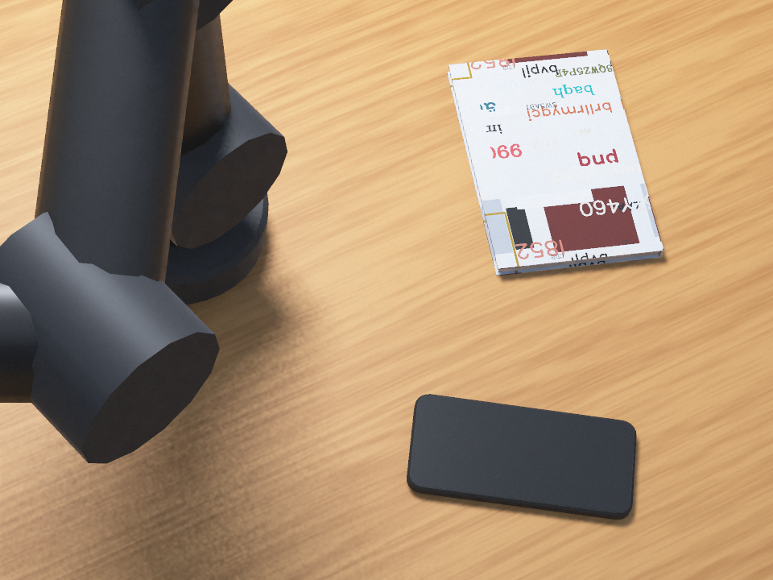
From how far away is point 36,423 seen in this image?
173.1 centimetres

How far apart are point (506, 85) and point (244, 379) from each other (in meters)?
0.307

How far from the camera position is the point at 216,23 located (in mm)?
1580

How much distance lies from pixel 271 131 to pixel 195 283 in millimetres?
131

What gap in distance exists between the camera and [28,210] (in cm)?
181.5

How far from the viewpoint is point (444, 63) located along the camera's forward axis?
75.41 inches

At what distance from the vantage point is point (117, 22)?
144.9 cm

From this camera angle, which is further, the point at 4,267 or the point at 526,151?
the point at 526,151

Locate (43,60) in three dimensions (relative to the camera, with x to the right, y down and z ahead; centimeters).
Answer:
(-24.6, -16.4, 188.1)

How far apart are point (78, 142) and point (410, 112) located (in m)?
0.485

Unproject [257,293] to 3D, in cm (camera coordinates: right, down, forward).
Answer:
(-8.8, 0.2, 179.9)

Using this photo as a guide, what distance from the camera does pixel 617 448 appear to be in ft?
5.756

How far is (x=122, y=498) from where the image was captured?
1.709m

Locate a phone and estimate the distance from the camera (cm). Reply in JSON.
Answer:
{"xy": [522, 457], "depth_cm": 174.4}

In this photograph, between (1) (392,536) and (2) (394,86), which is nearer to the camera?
(1) (392,536)

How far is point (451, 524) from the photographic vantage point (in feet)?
5.650

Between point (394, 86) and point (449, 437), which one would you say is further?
point (394, 86)

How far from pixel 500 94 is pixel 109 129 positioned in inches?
20.15
